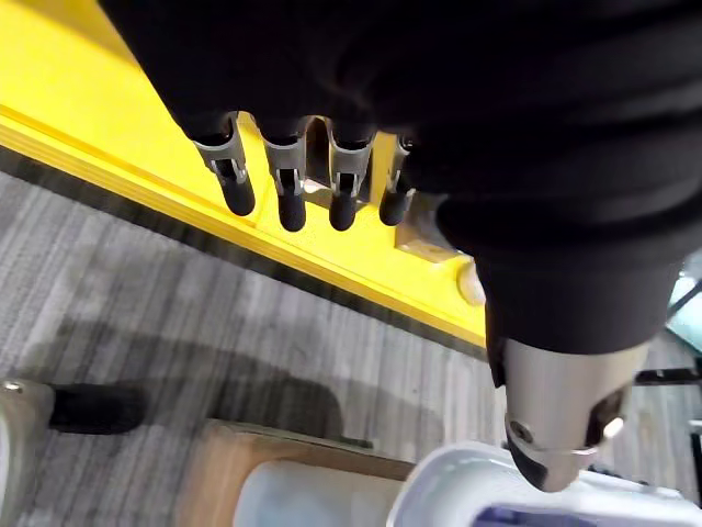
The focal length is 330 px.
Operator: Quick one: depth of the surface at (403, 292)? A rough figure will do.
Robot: About 53 cm
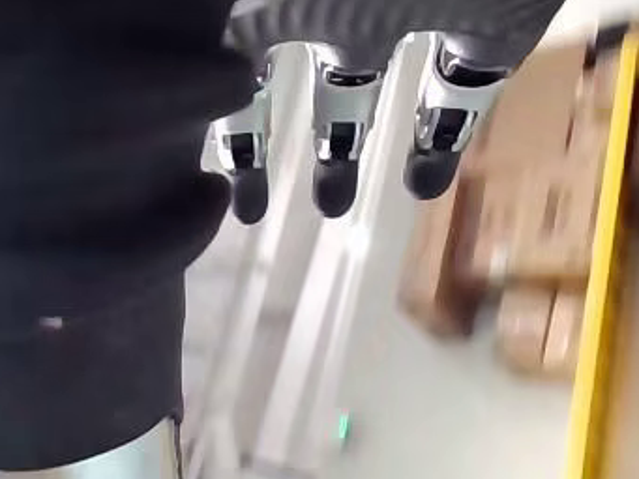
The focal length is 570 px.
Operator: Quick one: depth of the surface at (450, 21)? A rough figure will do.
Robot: About 9 cm
